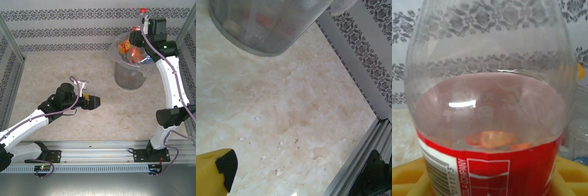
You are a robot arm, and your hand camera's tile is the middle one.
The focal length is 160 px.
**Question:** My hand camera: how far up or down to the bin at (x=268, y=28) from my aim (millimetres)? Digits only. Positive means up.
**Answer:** +58

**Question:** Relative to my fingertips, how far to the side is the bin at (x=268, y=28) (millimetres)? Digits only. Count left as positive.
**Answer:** +98

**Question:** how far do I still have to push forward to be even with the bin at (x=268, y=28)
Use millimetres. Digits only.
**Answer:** 290

